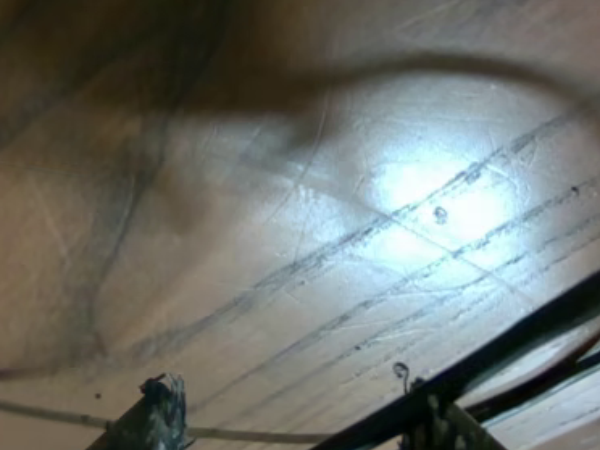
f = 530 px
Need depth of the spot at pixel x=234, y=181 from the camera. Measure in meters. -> around 0.116 m
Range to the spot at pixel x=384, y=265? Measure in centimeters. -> around 12.9 cm
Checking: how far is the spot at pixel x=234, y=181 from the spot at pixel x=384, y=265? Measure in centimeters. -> around 4.2 cm
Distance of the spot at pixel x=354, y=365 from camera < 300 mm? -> yep
